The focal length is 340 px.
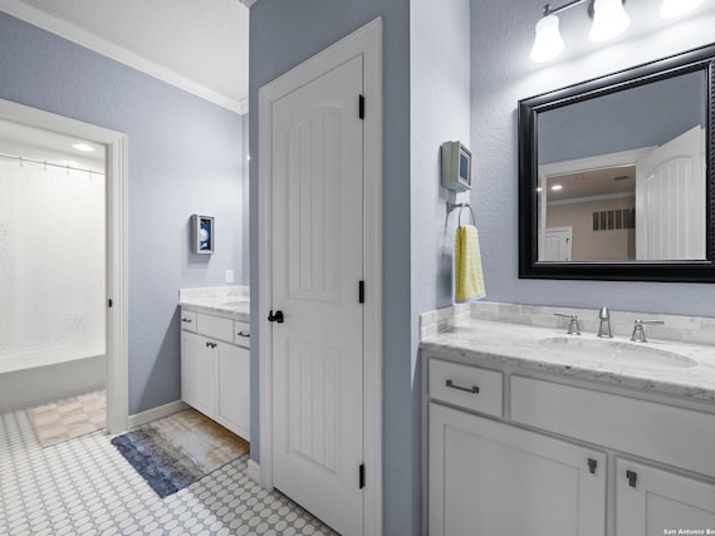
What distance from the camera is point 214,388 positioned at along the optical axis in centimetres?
236

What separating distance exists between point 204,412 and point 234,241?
1.44 meters

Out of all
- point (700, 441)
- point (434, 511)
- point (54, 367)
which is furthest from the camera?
point (54, 367)

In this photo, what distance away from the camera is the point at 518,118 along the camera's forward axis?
5.18 feet

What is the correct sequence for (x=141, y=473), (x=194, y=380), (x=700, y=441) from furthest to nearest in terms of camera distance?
(x=194, y=380) → (x=141, y=473) → (x=700, y=441)

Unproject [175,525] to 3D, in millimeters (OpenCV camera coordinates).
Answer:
(-823, 1168, 1555)

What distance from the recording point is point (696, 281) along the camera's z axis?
3.93 feet

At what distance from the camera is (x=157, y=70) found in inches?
102

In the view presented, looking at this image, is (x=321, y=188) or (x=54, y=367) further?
(x=54, y=367)

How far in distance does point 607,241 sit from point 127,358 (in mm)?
2977

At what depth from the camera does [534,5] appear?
153 cm

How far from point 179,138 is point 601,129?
2836 millimetres

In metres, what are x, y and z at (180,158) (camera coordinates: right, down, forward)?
(-1.41, -0.87, 2.74)

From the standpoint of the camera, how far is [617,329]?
135 cm

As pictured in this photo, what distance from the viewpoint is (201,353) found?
8.18ft

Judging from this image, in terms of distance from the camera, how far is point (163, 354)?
264cm

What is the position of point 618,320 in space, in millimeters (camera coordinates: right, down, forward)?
(1080, 218, 1348)

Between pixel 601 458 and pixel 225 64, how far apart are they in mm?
3115

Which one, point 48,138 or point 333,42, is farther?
point 48,138

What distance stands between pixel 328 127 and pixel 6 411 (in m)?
3.40

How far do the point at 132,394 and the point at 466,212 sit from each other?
2.59 m

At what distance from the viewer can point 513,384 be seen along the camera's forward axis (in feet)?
3.49

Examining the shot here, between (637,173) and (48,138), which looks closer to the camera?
(637,173)
